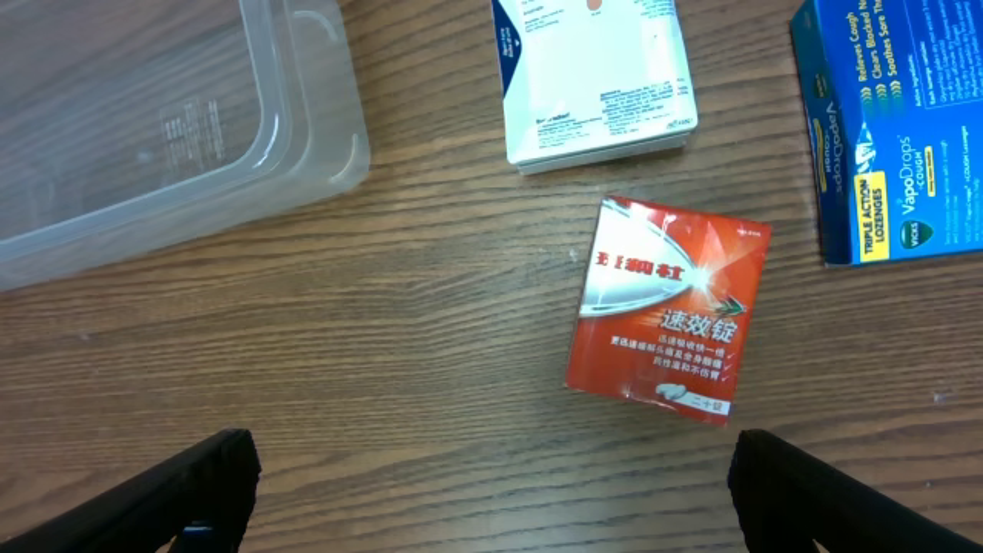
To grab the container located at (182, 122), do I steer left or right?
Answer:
Left
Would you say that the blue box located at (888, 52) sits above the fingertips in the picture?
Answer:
Yes
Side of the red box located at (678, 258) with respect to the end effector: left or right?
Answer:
Right
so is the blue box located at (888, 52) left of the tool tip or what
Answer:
No
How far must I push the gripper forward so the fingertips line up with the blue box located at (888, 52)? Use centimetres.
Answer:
13.6 cm
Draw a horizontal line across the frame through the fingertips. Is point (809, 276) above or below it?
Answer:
Above
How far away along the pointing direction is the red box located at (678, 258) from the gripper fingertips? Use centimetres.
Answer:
12.1 cm
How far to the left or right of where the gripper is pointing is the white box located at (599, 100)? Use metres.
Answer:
Right: 0.046 m
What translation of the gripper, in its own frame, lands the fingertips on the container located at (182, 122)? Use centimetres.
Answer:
Left: 18.9 cm, up: 3.0 cm and forward: 24.2 cm
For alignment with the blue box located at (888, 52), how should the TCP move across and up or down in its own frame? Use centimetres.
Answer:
Right: 15.3 cm and up: 7.0 cm
